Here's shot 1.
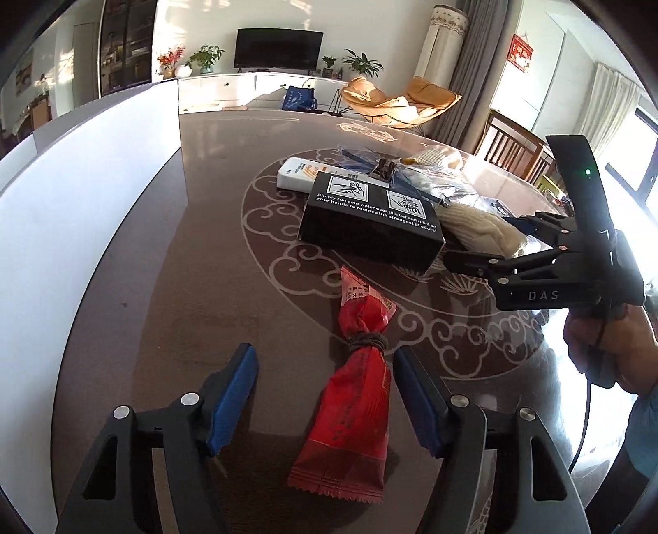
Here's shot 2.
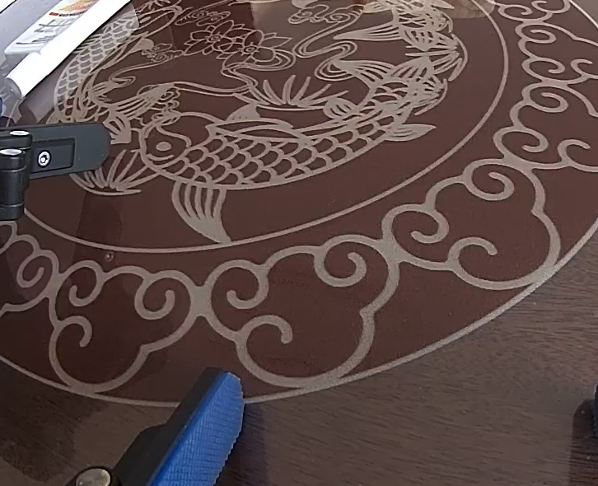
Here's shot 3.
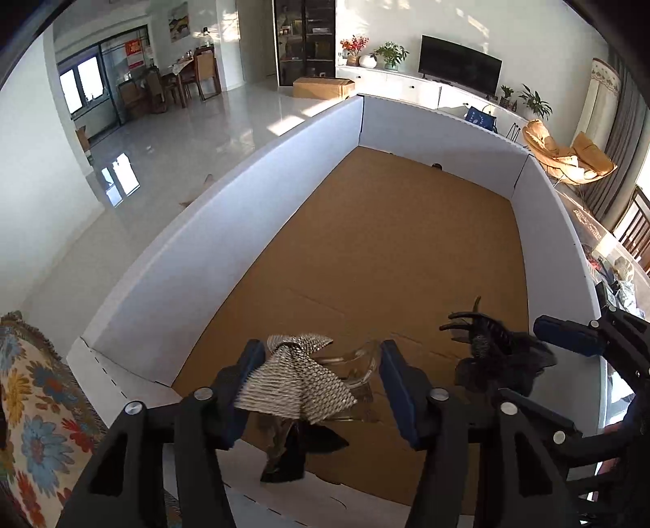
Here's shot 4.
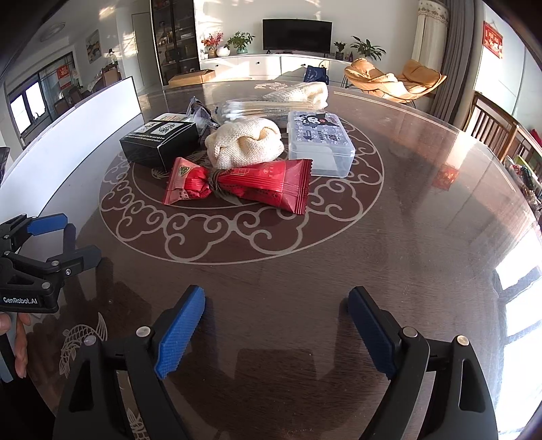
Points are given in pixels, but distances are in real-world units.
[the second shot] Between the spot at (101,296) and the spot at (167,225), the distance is 3 centimeters.
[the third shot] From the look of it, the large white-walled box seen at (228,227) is 18 centimeters from the camera.
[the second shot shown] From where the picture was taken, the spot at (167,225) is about 17 centimeters away.
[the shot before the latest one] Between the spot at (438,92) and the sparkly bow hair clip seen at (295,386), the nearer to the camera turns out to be the sparkly bow hair clip seen at (295,386).
